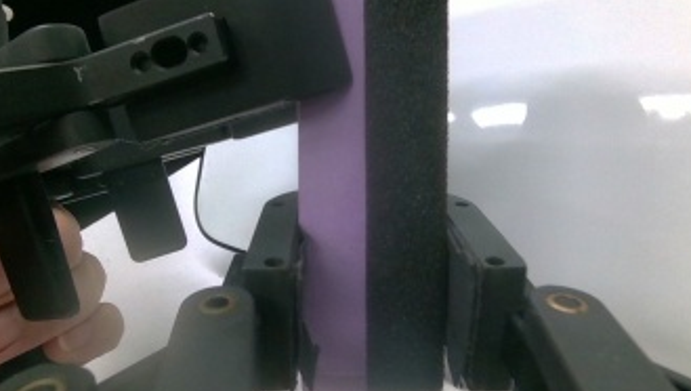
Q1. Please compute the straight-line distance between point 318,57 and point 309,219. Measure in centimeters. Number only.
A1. 2.8

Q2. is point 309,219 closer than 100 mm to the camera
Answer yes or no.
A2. Yes.

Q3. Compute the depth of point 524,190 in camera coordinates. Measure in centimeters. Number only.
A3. 16.2

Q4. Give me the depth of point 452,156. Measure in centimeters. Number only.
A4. 18.2

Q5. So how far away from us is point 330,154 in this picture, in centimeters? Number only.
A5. 7.5

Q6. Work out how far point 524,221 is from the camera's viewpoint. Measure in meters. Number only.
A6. 0.160

